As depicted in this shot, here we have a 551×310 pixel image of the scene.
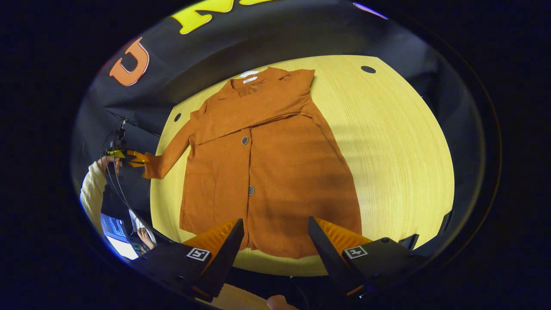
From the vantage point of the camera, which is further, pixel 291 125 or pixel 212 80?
pixel 212 80

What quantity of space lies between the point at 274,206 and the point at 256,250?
13.1 centimetres

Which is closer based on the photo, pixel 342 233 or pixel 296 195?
pixel 342 233

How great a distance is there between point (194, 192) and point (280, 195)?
25.4 centimetres

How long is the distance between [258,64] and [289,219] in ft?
2.00

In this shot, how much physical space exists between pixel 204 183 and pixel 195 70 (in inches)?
19.45

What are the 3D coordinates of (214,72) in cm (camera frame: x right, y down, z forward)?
(-25.9, -40.7, 43.7)

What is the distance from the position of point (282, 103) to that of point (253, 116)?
0.08 metres

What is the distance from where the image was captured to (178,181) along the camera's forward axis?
387 millimetres

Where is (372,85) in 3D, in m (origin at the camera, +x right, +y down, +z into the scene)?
(0.286, -0.244, 0.283)

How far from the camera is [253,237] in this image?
0.24 meters

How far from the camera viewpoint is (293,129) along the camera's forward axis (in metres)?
0.30

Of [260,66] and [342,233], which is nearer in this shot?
[342,233]

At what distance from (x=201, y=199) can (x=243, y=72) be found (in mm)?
573

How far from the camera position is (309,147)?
0.28 meters

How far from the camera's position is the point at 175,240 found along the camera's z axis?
31.7 cm

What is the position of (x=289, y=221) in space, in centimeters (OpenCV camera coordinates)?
(2.4, 13.6, 23.9)

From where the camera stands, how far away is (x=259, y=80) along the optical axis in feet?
1.34

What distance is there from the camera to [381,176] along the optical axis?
0.706 feet

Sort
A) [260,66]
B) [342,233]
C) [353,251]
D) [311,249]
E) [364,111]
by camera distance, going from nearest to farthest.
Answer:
[353,251] → [342,233] → [311,249] → [364,111] → [260,66]

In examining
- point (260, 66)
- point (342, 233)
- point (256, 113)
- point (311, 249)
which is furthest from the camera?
point (260, 66)

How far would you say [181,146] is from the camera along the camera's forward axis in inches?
16.67

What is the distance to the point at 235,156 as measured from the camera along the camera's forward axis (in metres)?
0.32
